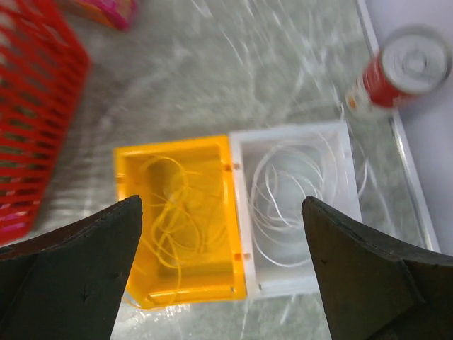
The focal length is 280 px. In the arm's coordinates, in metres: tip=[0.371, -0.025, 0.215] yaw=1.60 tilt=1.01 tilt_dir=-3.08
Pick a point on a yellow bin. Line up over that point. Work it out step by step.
Yellow bin: at (187, 261)
Going straight down, the gripper lands at: (235, 204)
Offset right in the picture ~ -0.063 m
Offset up in the picture ~ -0.070 m
Picture right, in the arm's axes = (cos(yaw), sin(yaw)) = (cos(1.60), sin(1.60)) = (-0.029, 1.000)
Picture up, in the arm's axes = (-sin(yaw), cos(yaw)) = (-1.000, -0.029)
Move = offset right * picture right + offset up * picture up = -0.063 * (-0.029, 1.000) + (-0.070) * (-1.000, -0.029) = (0.072, -0.061) m
Target = tip + move = (0.371, -0.025) + (0.072, -0.061) = (0.443, -0.086) m
Distance to move = sqrt(0.072**2 + (-0.061)**2) = 0.094 m
Already lined up (within 0.02 m)? 0.094 >= 0.02, so no
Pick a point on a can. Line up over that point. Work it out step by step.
Can: at (411, 65)
Going straight down, the gripper lands at: (235, 204)
Offset right in the picture ~ 0.173 m
Offset up in the picture ~ 0.133 m
Picture right, in the arm's axes = (cos(yaw), sin(yaw)) = (cos(1.60), sin(1.60)) = (-0.029, 1.000)
Picture up, in the arm's axes = (-sin(yaw), cos(yaw)) = (-1.000, -0.029)
Move = offset right * picture right + offset up * picture up = 0.173 * (-0.029, 1.000) + 0.133 * (-1.000, -0.029) = (-0.138, 0.169) m
Target = tip + move = (0.371, -0.025) + (-0.138, 0.169) = (0.233, 0.144) m
Distance to move = sqrt((-0.138)**2 + 0.169**2) = 0.218 m
Already lined up (within 0.02 m)? 0.218 >= 0.02, so no
